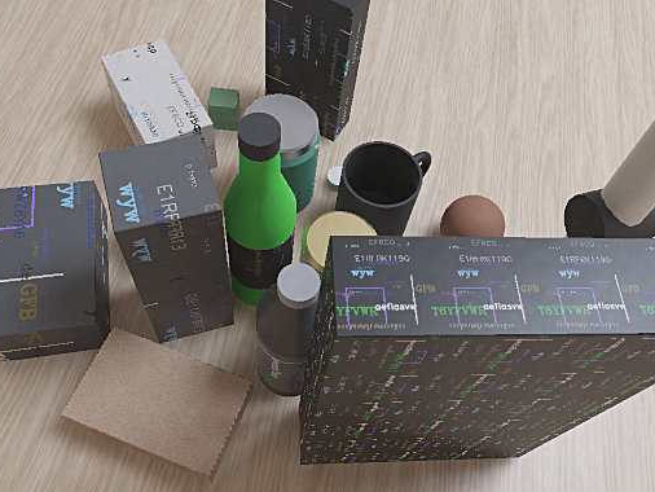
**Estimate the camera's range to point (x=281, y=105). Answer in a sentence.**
The camera sees point (x=281, y=105) at a depth of 594 mm.

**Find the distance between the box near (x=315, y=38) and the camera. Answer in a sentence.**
The distance between the camera and the box near (x=315, y=38) comes out to 614 mm.

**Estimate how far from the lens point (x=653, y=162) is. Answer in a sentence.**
The estimated depth of point (x=653, y=162) from the camera is 440 mm.

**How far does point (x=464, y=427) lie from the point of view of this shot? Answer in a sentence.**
Point (x=464, y=427) appears at a camera distance of 440 mm.

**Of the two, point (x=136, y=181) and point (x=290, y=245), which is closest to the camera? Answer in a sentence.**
Of point (x=136, y=181) and point (x=290, y=245), the camera is closer to point (x=136, y=181).

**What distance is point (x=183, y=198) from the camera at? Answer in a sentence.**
Looking through the camera, point (x=183, y=198) is about 423 mm away.

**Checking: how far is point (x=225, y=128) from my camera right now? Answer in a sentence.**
From where the picture was taken, point (x=225, y=128) is about 715 mm away.

